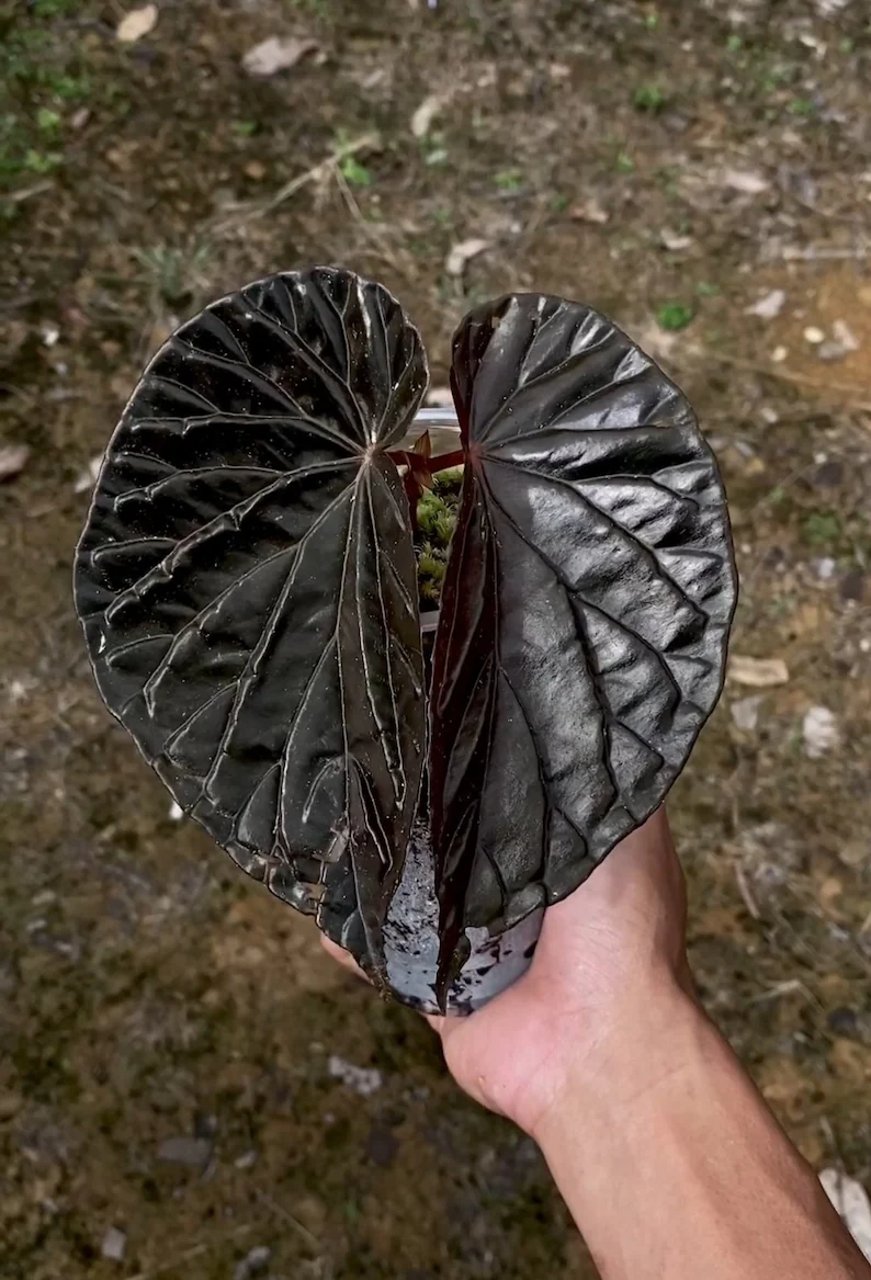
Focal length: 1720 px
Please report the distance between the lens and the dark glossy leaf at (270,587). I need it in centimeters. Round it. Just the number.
55
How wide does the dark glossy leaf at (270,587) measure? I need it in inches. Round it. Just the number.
4
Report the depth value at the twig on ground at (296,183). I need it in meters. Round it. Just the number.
1.03
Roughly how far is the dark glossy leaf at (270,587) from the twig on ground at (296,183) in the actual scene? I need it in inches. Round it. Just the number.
22
